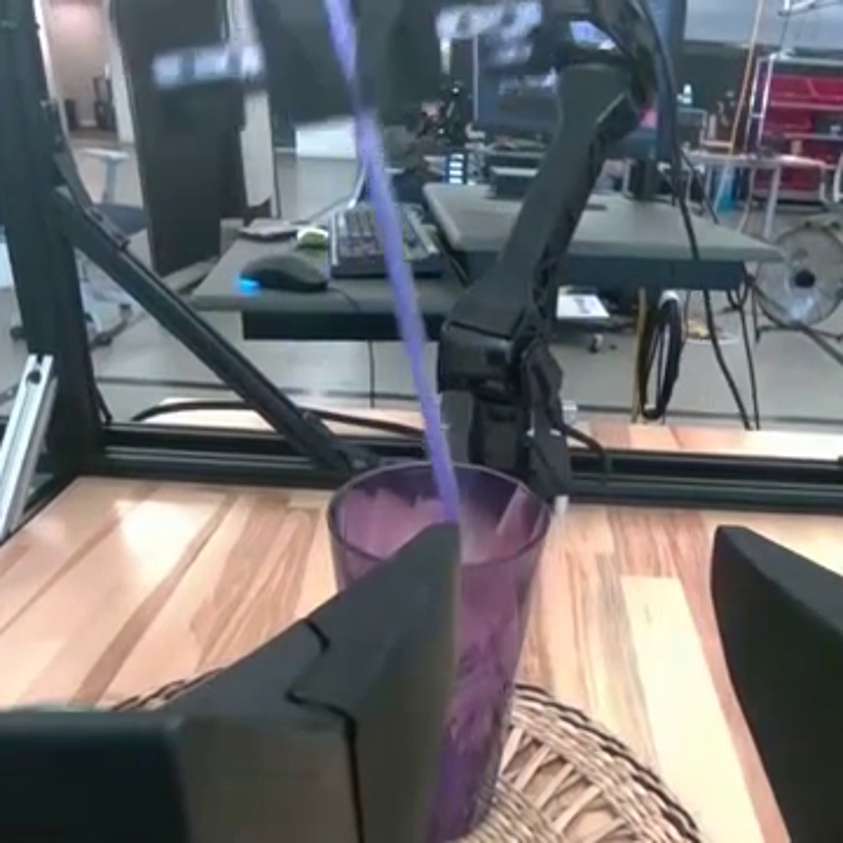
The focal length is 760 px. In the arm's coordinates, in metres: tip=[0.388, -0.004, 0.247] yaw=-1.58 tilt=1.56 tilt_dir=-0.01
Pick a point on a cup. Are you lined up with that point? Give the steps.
Cup: at (497, 628)
Going straight down, the gripper lands: below the image
Error right in the image ≈ -0.010 m
Error up in the image ≈ 0.152 m
Image right, in the arm's axes = (cos(yaw), sin(yaw)) = (cos(-1.58), sin(-1.58)) = (-0.009, -1.000)
Image up, in the arm's axes = (-sin(yaw), cos(yaw)) = (1.000, -0.009)
Move = error right · image right + error up · image up = -0.010 · (-0.009, -1.000) + 0.152 · (1.000, -0.009) = (0.152, 0.009) m
Goal = tip + move = (0.388, -0.004) + (0.152, 0.009) = (0.540, 0.005) m
Length of the move = √(0.152² + 0.009²) = 0.152 m
Lined up (within 0.02 m)? 0.152 ≥ 0.02, so no
